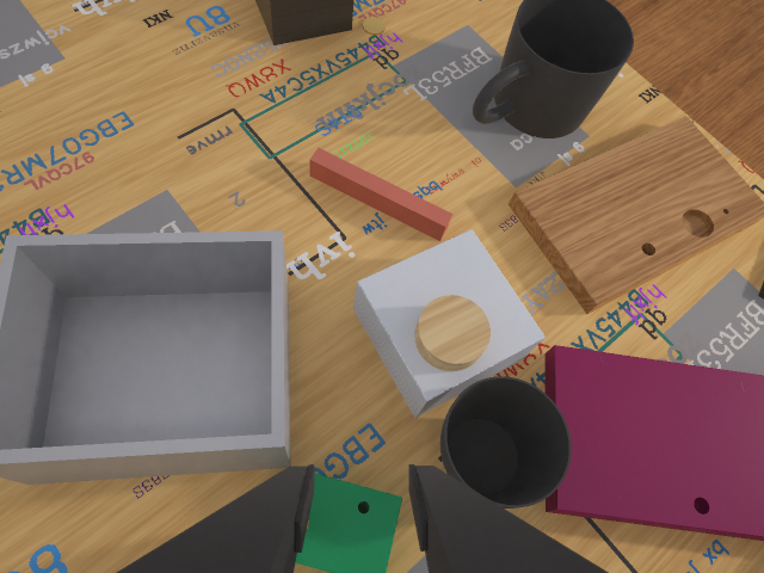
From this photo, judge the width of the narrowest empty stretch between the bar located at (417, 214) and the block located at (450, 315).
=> 1.7 cm
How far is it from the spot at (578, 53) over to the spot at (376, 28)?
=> 16.0 cm
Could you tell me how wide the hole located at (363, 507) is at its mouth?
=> 0.6 cm
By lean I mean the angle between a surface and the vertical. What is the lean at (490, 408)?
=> 16°
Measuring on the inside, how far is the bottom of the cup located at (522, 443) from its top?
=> 5.2 cm
